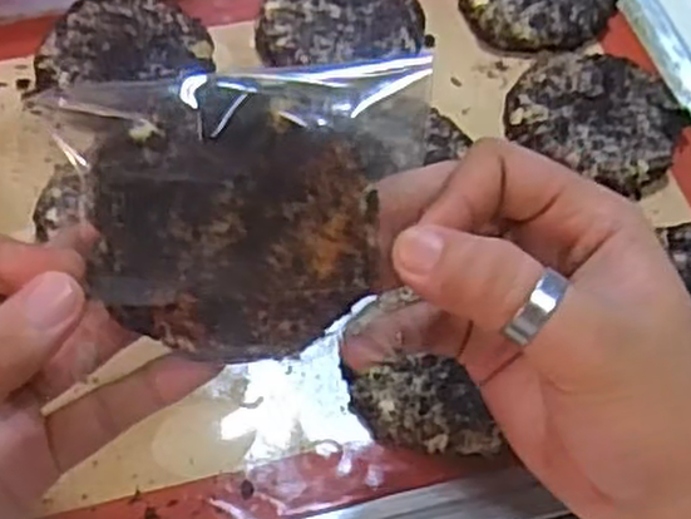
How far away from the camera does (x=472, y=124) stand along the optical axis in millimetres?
451

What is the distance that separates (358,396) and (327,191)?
12.7 cm

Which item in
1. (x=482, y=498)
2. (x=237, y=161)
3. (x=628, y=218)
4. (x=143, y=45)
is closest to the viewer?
(x=237, y=161)

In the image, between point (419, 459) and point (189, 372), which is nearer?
point (189, 372)

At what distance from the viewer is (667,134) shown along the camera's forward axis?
1.427ft

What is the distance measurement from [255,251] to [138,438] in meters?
0.130

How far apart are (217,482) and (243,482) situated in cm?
1.0

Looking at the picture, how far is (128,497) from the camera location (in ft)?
1.100

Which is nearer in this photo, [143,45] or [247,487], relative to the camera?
[247,487]

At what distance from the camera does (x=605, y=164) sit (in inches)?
16.69

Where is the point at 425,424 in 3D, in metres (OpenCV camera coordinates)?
(0.030, 0.063, 0.344)

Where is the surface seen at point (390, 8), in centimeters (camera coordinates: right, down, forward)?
(2.3, -12.8, 47.4)

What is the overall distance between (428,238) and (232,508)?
0.141 meters

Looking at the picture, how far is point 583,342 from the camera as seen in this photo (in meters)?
0.237

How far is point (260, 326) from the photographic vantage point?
259 millimetres

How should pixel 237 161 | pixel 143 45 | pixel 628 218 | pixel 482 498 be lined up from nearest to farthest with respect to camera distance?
pixel 237 161 < pixel 628 218 < pixel 482 498 < pixel 143 45

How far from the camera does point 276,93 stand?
0.247 meters

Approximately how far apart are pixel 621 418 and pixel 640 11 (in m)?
0.325

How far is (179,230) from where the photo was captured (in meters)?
0.254

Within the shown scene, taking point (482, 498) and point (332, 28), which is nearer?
point (482, 498)

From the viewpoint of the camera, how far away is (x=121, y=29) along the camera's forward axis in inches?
17.99

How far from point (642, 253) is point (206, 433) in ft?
0.585

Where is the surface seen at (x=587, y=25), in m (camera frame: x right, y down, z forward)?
(0.124, -0.119, 0.478)
